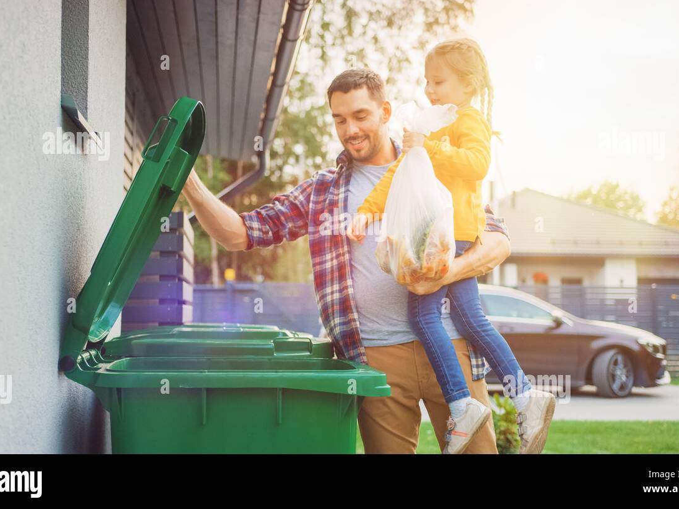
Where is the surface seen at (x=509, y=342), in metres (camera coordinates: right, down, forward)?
(2.24, 1.17, 8.84)

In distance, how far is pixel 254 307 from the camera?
11.6 m

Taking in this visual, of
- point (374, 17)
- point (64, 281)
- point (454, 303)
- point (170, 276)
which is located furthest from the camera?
point (374, 17)

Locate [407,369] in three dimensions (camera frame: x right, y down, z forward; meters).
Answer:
(0.25, 0.42, 2.46)

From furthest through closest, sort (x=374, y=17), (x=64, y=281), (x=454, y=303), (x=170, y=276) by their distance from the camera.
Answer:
(x=374, y=17) > (x=170, y=276) > (x=454, y=303) > (x=64, y=281)

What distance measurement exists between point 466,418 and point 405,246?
59 centimetres

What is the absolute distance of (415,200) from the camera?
2132 mm

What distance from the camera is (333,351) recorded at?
8.38 ft

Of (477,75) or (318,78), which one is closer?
(477,75)

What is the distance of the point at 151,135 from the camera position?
6.34ft

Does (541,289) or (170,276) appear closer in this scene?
(170,276)

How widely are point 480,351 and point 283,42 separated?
2.41 meters

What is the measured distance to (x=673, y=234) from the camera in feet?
65.1

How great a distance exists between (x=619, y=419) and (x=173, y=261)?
16.9 ft

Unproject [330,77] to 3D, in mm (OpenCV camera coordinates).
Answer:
(-155, -3178, 12115)

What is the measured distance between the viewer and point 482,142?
7.36 ft

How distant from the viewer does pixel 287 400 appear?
6.09 ft

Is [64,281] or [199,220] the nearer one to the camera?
[64,281]

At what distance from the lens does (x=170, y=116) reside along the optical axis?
2.02 metres

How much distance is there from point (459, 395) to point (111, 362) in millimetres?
1129

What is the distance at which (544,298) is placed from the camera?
1186 centimetres

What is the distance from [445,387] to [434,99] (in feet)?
3.34

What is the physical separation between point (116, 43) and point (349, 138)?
1.21 meters
